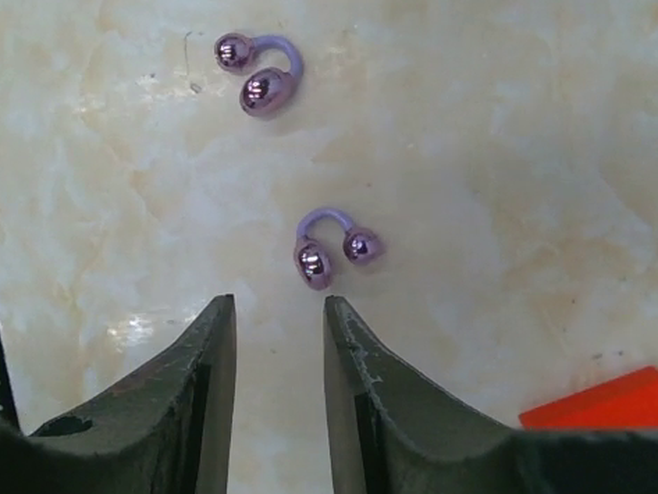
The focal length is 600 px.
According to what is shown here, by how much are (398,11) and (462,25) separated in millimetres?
22

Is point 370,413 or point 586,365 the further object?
point 586,365

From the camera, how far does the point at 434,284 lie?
0.216 meters

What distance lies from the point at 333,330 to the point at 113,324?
0.418 ft

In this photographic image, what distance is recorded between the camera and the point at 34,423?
0.234 meters

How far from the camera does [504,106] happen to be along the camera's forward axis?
0.204m

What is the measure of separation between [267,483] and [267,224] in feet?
0.330

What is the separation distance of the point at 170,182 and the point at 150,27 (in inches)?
2.15

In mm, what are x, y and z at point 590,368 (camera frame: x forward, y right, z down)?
(219, 92, 43)

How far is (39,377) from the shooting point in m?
0.230

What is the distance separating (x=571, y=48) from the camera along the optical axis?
200 mm

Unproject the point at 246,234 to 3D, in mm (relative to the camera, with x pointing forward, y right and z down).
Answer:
(216, -30, -5)

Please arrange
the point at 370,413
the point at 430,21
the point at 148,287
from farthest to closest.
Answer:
the point at 148,287 → the point at 430,21 → the point at 370,413

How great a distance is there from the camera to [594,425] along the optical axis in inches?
8.44

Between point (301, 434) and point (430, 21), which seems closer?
point (430, 21)

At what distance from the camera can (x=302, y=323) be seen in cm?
22.1

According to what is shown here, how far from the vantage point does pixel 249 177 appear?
21.2cm

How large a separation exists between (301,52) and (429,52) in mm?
43

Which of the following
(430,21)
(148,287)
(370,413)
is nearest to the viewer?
(370,413)

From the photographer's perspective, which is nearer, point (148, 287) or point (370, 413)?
point (370, 413)

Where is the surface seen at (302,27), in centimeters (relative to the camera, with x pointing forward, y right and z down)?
(20.2, -0.9, -7.5)

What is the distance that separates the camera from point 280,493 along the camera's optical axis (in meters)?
0.234

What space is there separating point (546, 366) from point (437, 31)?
0.123 m
